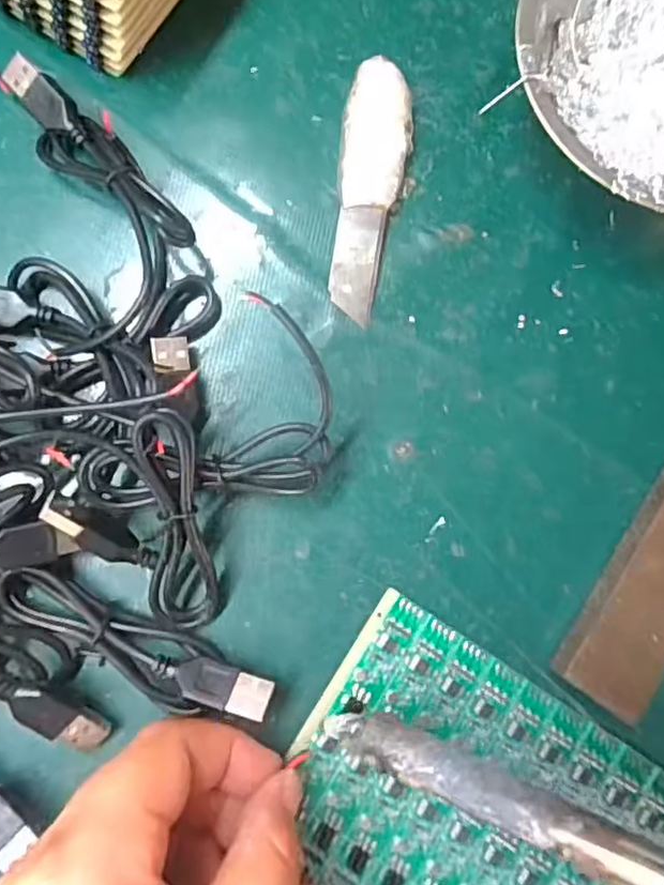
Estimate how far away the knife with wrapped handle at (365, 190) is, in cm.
25.0
